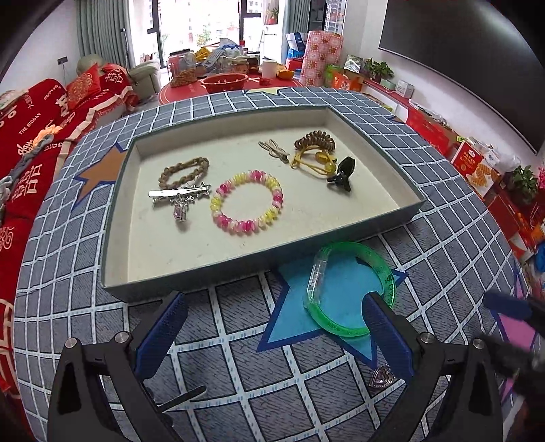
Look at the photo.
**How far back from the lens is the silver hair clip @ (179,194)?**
7.3 inches

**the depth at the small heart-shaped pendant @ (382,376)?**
4.3 inches

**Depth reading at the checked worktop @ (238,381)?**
4.4 inches

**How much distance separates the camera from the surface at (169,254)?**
6.3 inches

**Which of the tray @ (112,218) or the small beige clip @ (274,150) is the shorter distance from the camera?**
The tray

